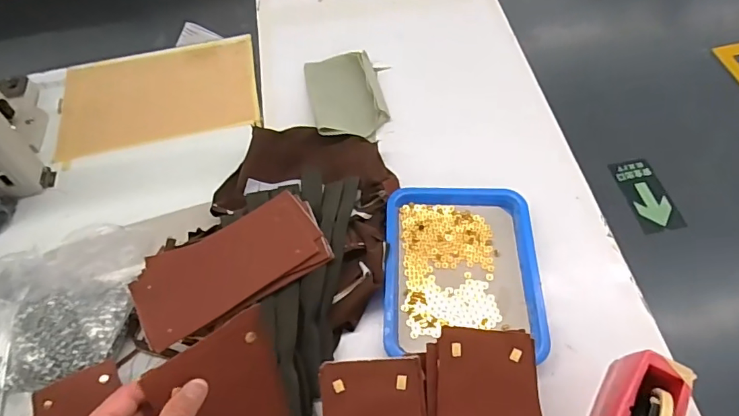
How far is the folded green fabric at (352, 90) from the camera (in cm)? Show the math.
Edge pixels: (364, 50), (364, 138)
Actual span ≈ 16.9 cm
Apparent span = 138 - 50 = 88 px
Focal length ≈ 480 px
Depth = focal length · actual span / apparent span = 480 · 16.9 / 88 = 92.2 cm
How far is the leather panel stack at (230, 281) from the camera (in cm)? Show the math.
Edge pixels: (137, 317), (320, 228)
Actual span ≈ 29.7 cm
Apparent span = √((320 - 137)² + (317 - 228)²) = 203 px
Depth = focal length · actual span / apparent span = 480 · 29.7 / 203 = 70.2 cm
